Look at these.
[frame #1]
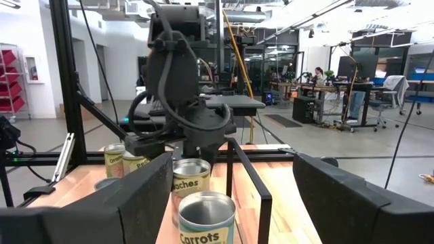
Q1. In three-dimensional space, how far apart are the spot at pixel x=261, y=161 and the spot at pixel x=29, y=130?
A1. approx. 4.60 meters

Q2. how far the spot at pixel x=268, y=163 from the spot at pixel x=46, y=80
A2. approx. 5.20 meters

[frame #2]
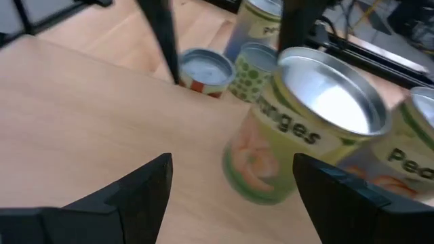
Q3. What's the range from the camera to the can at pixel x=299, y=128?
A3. approx. 0.11 meters

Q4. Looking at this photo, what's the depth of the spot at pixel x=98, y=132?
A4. approx. 0.17 meters

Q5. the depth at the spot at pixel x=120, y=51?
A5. approx. 0.30 meters

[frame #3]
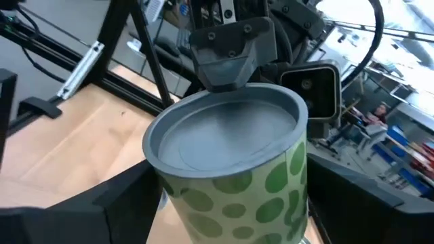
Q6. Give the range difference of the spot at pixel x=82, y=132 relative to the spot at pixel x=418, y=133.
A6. approx. -3.24 meters

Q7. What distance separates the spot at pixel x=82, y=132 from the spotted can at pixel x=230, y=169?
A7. approx. 0.43 meters

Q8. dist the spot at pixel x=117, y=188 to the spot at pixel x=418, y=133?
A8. approx. 4.97 meters

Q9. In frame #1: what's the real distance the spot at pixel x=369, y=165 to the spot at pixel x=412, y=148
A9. approx. 1.14 meters

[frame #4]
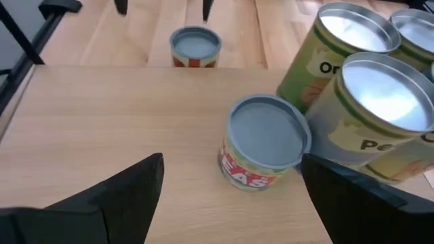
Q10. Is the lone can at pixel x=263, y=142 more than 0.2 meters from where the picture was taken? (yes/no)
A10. no

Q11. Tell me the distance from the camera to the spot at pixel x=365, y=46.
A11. approx. 0.17 meters

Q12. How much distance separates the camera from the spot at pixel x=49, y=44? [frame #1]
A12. approx. 4.34 meters

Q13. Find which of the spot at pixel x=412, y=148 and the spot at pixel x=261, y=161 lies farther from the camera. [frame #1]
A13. the spot at pixel x=412, y=148

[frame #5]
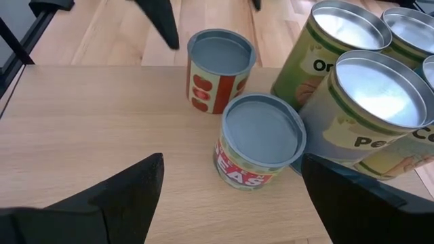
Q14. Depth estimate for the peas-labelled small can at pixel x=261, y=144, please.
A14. approx. 0.16 meters

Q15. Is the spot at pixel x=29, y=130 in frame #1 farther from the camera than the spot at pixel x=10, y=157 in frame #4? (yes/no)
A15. yes

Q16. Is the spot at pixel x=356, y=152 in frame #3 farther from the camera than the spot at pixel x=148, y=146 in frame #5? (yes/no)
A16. yes

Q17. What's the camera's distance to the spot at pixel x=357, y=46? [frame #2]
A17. approx. 0.52 meters

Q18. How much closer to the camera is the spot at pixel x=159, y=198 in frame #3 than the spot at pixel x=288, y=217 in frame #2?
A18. 0.08 meters

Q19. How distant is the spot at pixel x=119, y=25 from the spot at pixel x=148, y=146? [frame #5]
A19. approx. 0.25 meters

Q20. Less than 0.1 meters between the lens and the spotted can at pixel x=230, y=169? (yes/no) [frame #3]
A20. yes

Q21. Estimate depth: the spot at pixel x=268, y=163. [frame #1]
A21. approx. 0.74 meters

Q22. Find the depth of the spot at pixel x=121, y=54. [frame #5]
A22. approx. 0.32 meters

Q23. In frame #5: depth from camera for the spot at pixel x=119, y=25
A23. approx. 0.35 meters

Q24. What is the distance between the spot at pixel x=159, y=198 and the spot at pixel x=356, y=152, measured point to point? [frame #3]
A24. approx. 4.85 meters

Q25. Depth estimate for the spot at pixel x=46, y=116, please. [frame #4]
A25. approx. 0.21 meters

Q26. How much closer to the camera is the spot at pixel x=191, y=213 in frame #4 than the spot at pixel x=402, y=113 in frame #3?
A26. 3.66 meters

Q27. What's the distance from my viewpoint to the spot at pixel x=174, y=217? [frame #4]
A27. approx. 0.17 meters

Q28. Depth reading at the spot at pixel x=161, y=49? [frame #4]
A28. approx. 0.34 meters

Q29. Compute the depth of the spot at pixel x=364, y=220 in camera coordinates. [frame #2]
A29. approx. 0.06 meters

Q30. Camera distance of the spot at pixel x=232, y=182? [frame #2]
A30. approx. 0.18 meters

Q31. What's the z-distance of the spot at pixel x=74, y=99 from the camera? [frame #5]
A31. approx. 0.22 meters

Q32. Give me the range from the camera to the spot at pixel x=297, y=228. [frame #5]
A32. approx. 0.18 meters

